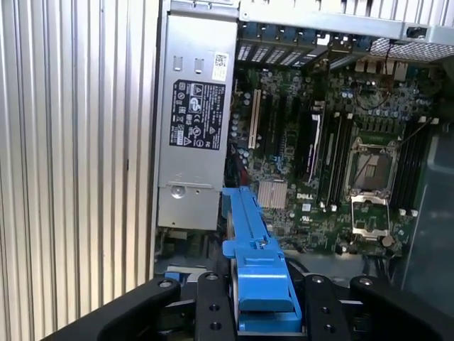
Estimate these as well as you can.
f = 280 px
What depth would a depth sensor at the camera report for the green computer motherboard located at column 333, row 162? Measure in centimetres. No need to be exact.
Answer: 43
